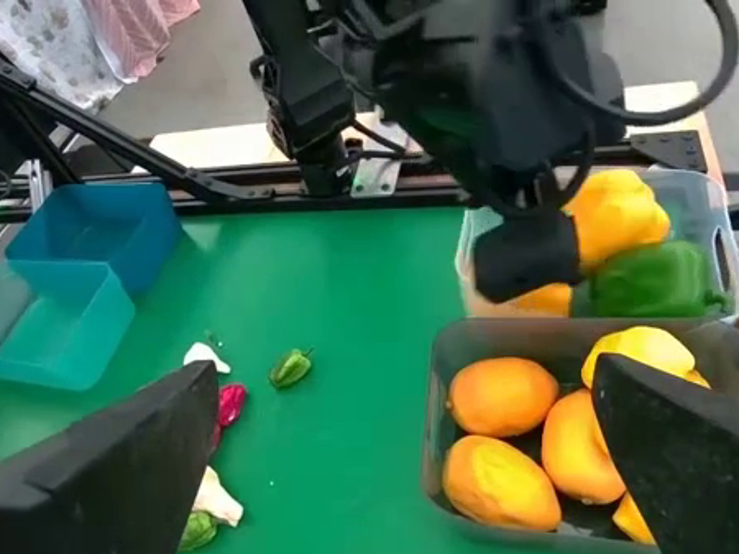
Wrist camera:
- How far is the yellow bell pepper at x=646, y=344 beyond where the jaws currently end, along the gripper axis?
- 0.211 m.
- what's the side-to-side gap from the fingers to the yellow bell pepper at x=646, y=344
- Right: 0.184 m.
